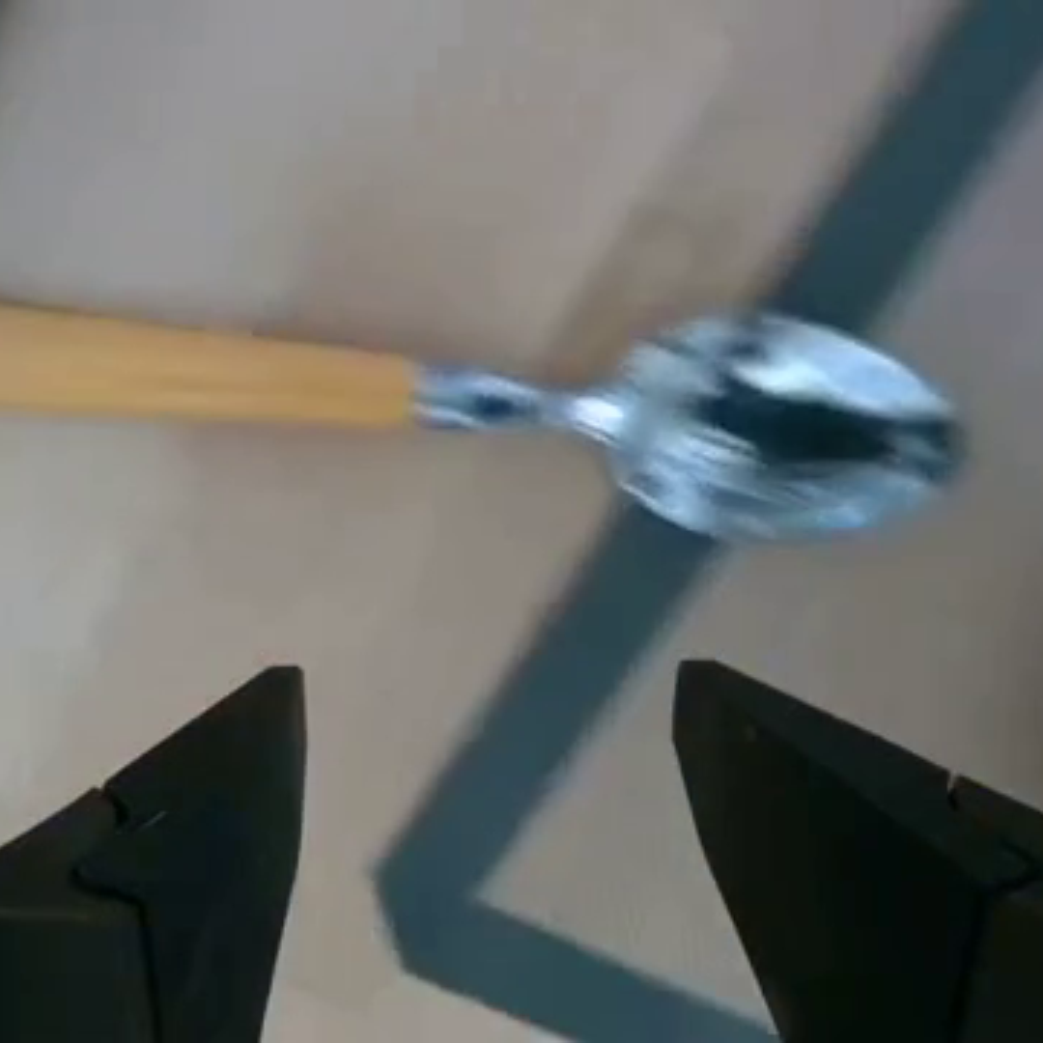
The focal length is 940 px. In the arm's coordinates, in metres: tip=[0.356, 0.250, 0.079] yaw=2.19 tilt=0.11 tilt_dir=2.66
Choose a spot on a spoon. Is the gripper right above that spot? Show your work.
Spoon: at (421, 392)
Spot straight below the gripper: (413, 513)
Error right in the picture ≈ 0.001 m
Error up in the picture ≈ 0.024 m
Picture right, in the arm's axes = (cos(yaw), sin(yaw)) = (cos(2.19), sin(2.19)) = (-0.580, 0.814)
Picture up, in the arm's axes = (-sin(yaw), cos(yaw)) = (-0.814, -0.580)
Move = error right × picture right + error up × picture up = 0.001 × (-0.580, 0.814) + 0.024 × (-0.814, -0.580) = (-0.020, -0.013) m
New position = tip + move = (0.356, 0.250) + (-0.020, -0.013) = (0.336, 0.237) m
Distance to move = √((-0.020)² + (-0.013)²) = 0.024 m
Lined up (within 0.02 m)? 0.024 ≥ 0.02, so no
